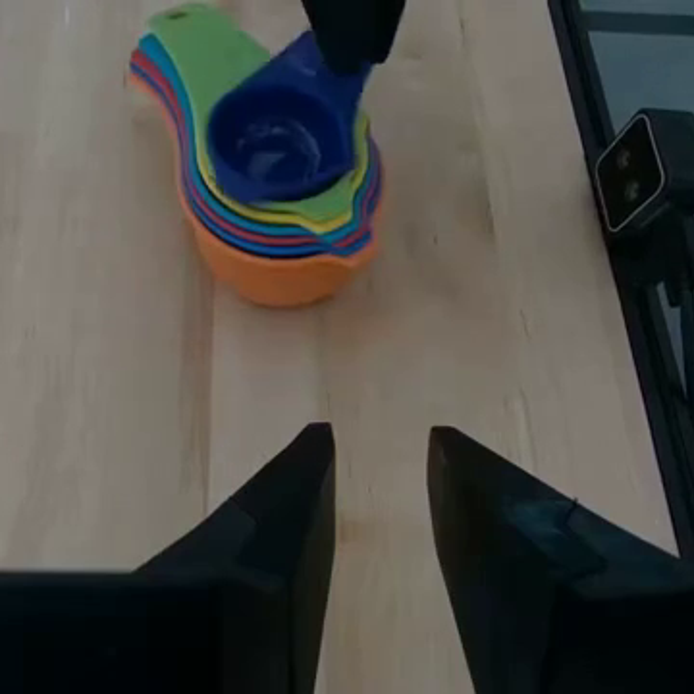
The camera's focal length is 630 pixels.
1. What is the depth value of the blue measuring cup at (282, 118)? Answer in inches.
Roughly 9.8 in.
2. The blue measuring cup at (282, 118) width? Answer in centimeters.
Roughly 5.3 cm.
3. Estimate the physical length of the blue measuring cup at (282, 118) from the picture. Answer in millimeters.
Roughly 75 mm.
